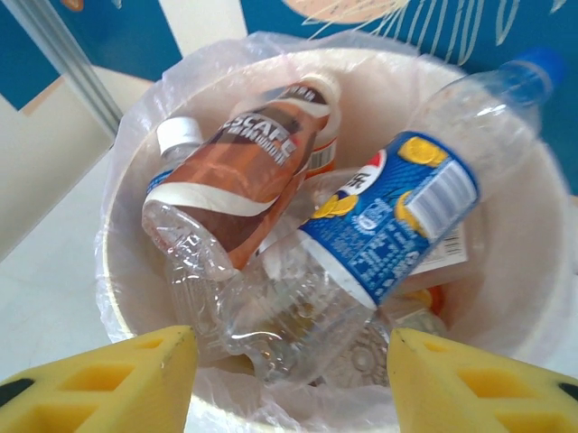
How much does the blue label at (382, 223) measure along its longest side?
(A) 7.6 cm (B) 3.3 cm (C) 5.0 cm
A
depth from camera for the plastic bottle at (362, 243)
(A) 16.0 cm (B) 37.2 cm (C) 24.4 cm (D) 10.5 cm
A
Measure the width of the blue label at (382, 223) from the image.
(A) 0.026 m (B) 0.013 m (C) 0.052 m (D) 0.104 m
C
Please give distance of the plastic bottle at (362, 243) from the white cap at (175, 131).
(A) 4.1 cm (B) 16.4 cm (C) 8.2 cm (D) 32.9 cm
B
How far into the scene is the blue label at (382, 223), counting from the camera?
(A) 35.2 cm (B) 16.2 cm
B
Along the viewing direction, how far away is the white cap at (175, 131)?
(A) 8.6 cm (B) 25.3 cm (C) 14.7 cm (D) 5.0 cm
B
